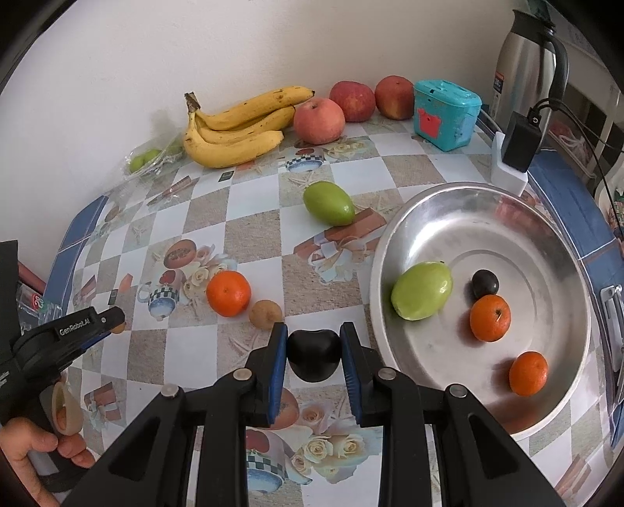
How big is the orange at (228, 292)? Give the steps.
Actual size ≈ 3.9 cm
Opposite edges: (216, 274), (241, 312)
Size in pixels = √((241 - 216)² + (312 - 274)²) = 45 px
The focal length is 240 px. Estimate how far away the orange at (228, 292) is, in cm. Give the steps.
Distance from the camera = focal length · actual size / size in pixels = 240 · 3.9 / 45 = 20.8 cm
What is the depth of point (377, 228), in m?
0.228
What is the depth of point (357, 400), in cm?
7.3
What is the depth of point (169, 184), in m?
0.355
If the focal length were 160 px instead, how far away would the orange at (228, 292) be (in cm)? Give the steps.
Distance from the camera = focal length · actual size / size in pixels = 160 · 3.9 / 45 = 13.9 cm
